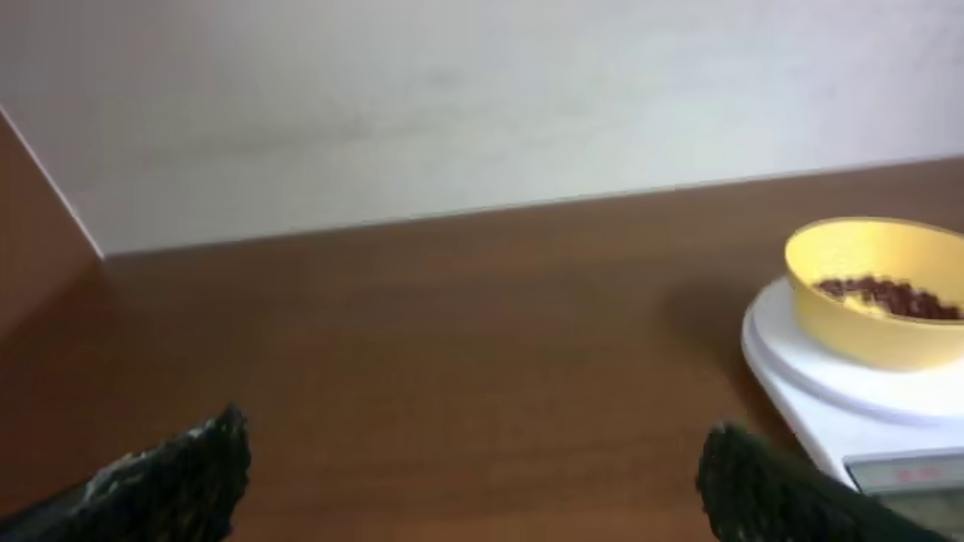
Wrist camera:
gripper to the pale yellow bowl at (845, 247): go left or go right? Right.
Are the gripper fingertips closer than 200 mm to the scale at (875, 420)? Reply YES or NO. NO.
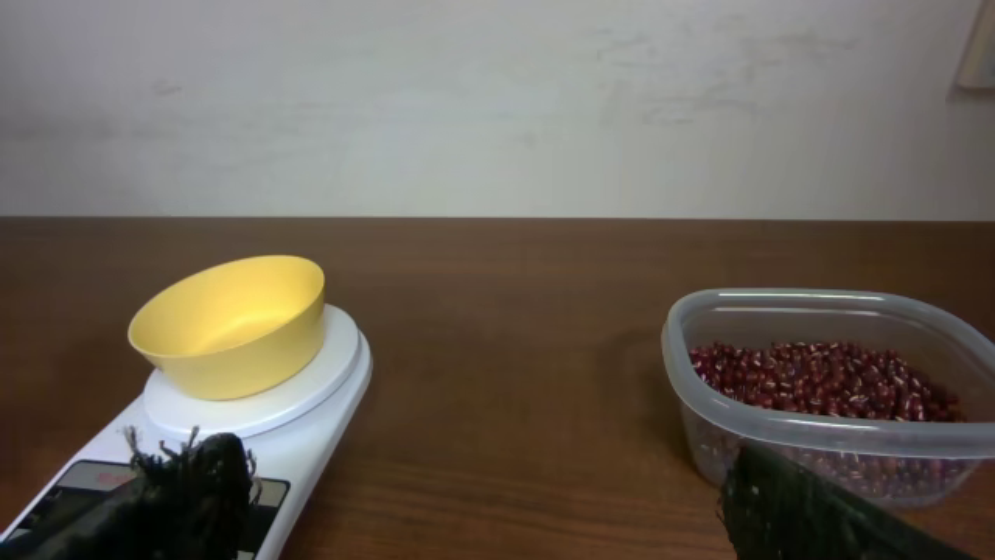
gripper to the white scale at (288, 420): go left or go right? Left.
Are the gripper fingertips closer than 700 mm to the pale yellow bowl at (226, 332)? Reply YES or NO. YES.
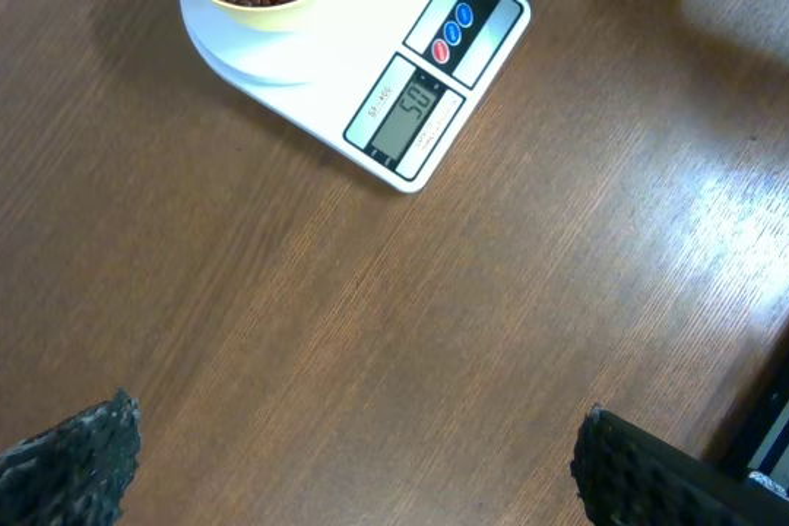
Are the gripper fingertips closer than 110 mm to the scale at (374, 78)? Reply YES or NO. NO.
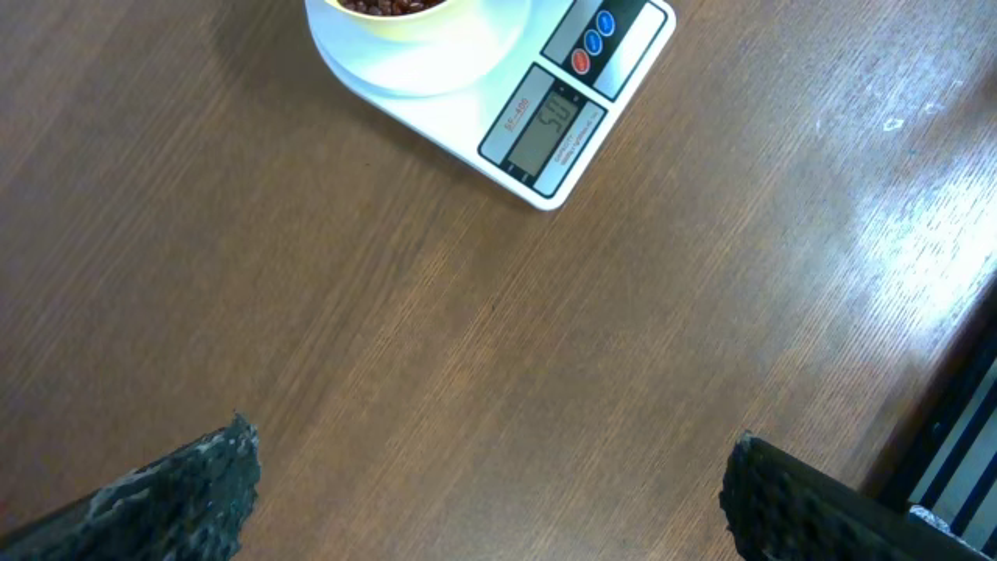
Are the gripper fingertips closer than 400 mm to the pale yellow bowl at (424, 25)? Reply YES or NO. YES.
